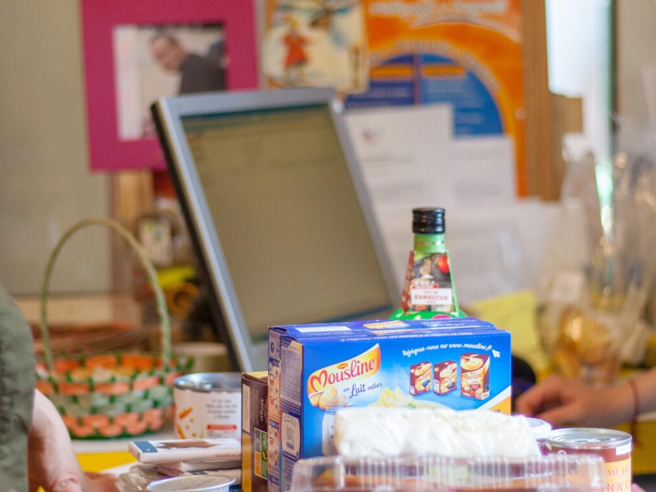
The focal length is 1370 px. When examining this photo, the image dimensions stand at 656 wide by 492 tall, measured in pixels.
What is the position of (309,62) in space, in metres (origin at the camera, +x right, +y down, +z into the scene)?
(-0.03, -0.33, 2.44)

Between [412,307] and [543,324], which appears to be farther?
[543,324]

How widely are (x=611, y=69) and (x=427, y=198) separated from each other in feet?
2.09

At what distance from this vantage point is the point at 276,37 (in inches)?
95.8

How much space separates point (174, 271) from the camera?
252 cm

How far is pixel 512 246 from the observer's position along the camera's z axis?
8.34 ft

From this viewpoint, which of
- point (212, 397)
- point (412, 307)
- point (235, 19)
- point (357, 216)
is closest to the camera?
point (412, 307)

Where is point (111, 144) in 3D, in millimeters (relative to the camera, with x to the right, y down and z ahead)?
(-404, -189, 2557)

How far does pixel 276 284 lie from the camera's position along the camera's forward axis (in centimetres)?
204

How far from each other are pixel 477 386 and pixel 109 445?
872 mm

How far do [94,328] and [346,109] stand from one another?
24.2 inches

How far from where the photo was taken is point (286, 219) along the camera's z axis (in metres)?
2.09

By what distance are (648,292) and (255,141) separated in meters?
0.91

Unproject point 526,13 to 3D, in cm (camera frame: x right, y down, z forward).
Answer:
(39, -45, 266)

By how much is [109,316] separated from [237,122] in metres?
0.79

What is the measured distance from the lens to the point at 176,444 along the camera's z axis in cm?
163

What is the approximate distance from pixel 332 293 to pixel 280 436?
837 millimetres

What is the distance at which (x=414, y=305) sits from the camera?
4.75 feet

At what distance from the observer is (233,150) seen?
80.9 inches

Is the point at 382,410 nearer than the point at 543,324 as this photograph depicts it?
Yes

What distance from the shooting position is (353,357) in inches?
48.6

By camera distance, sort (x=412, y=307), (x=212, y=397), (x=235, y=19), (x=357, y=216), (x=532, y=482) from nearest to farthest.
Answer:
(x=532, y=482) → (x=412, y=307) → (x=212, y=397) → (x=357, y=216) → (x=235, y=19)

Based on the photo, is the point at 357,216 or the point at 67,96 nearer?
the point at 357,216
